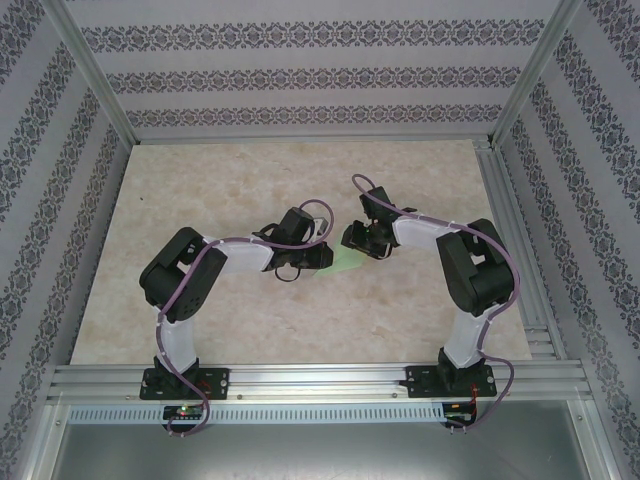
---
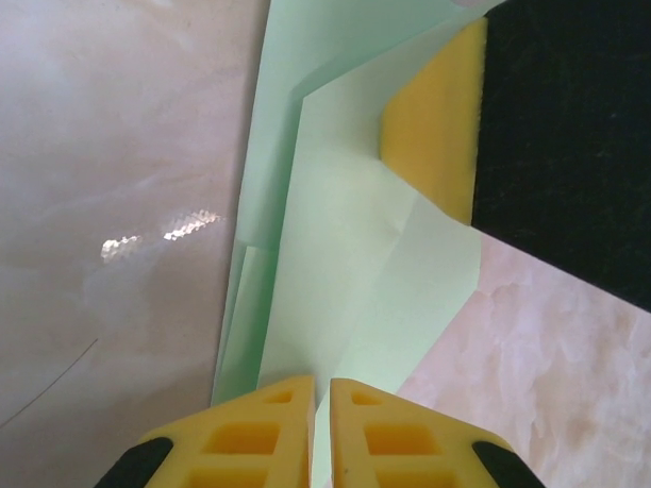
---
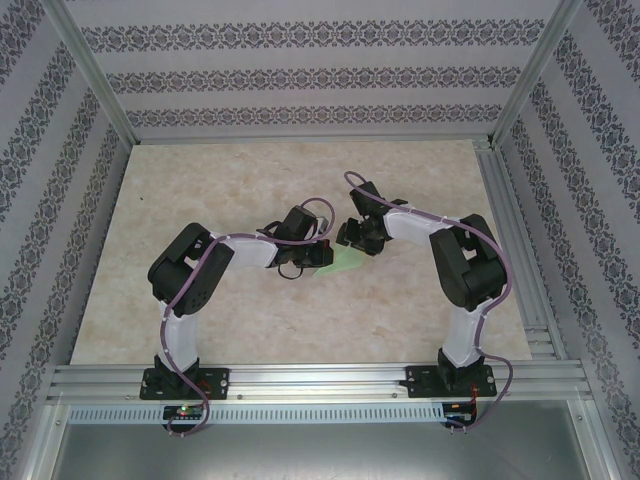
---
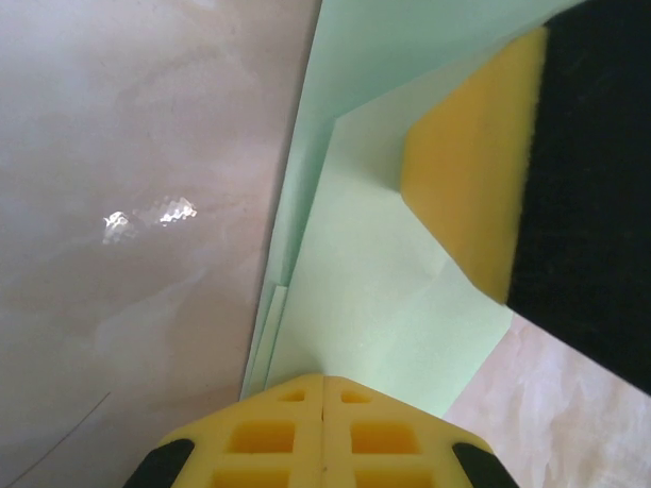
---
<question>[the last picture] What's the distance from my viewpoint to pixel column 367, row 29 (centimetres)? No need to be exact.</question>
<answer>10</answer>
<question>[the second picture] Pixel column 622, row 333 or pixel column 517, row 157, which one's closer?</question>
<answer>pixel column 517, row 157</answer>
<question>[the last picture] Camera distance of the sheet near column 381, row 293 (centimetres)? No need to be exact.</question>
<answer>11</answer>
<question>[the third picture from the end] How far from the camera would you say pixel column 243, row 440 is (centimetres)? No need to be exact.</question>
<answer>7</answer>
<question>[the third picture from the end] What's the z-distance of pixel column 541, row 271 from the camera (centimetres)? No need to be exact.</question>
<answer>18</answer>
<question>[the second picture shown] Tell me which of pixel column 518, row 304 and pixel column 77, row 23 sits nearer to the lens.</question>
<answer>pixel column 77, row 23</answer>
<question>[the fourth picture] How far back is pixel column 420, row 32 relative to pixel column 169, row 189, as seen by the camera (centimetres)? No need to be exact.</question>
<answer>3</answer>
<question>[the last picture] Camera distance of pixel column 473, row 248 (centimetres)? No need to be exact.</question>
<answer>7</answer>
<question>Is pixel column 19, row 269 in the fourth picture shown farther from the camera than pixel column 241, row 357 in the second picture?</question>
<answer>No.</answer>
